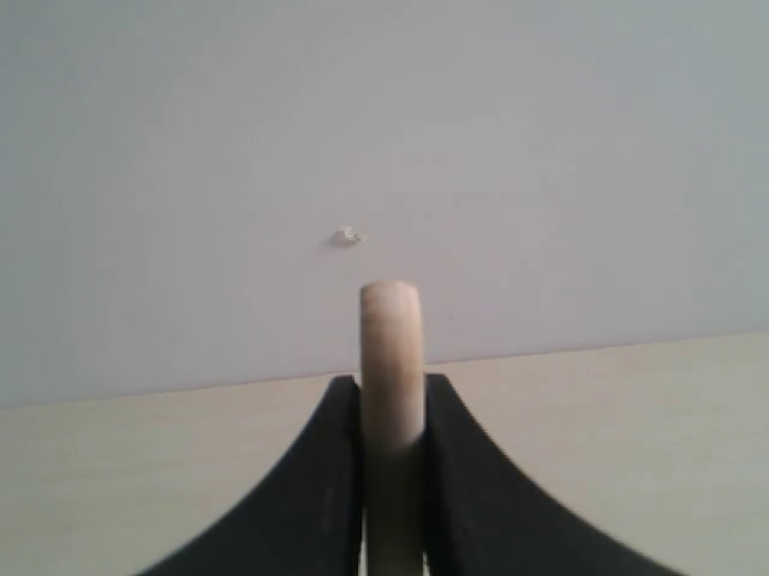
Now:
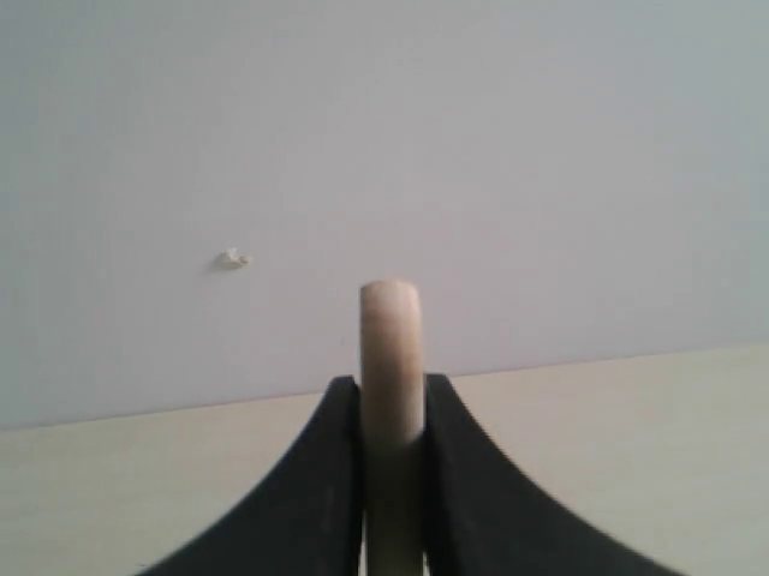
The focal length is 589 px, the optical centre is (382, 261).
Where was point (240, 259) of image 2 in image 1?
[355, 237]
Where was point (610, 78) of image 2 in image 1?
[735, 38]
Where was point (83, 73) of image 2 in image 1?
[215, 67]
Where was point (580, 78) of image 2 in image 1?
[702, 40]
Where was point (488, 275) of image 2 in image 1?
[600, 248]
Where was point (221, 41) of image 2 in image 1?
[338, 27]
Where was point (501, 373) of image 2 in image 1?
[613, 348]
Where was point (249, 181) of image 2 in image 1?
[363, 162]
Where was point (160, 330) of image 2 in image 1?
[283, 304]
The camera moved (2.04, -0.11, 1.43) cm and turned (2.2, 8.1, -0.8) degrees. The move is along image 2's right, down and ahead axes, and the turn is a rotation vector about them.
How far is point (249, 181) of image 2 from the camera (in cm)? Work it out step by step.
Match in image 1: (363, 162)
Lens distortion: small
Corrected for the turn = (363, 162) rotated by (-2.2, -8.1, 0.8) degrees = (280, 183)
Parallax in x = 280 - 249 = 31 px
Pixels from centre = 280 - 382 = -102 px
Depth = (focal length * move right - pixels from centre * move ahead) / parallax = (589 * 2.04 - (-102) * 1.43) / 31 = (1201.56 - (-145.86)) / 31 = 1347.42 / 31 = 43.5 cm
